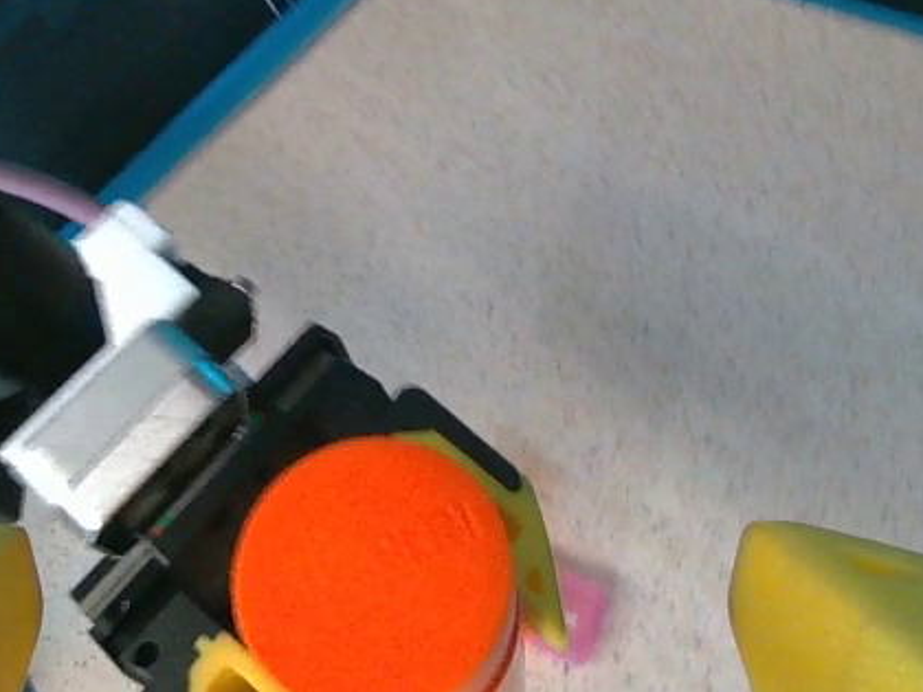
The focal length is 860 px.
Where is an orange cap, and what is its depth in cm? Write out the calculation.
Pixel: (370, 574)
Edge pixels: (273, 669), (477, 483)
Size in the image = sqrt((477 - 273)^2 + (669 - 483)^2) = 276 px
Physical size: about 4.7 cm
Distance = focal length * physical size / size in the image = 860 * 4.7 / 276 = 14.6 cm
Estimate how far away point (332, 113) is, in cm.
75.0
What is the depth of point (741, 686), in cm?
40.5
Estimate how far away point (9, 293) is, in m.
0.240
